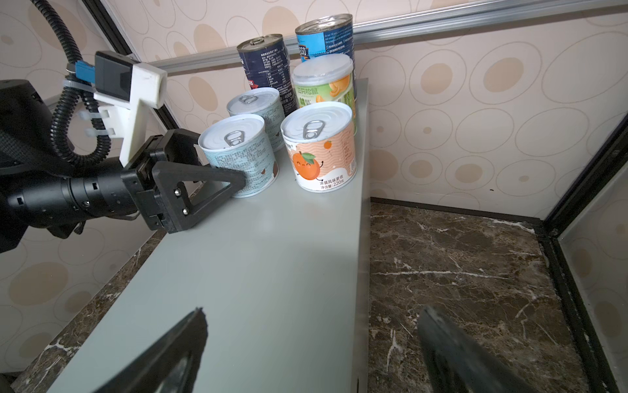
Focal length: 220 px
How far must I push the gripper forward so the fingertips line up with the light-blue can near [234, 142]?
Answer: 167 mm
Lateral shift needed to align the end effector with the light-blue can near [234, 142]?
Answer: Left by 81 mm
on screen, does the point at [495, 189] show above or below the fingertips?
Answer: Above
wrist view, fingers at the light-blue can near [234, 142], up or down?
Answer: Up
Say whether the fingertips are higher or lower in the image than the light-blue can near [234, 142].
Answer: Lower
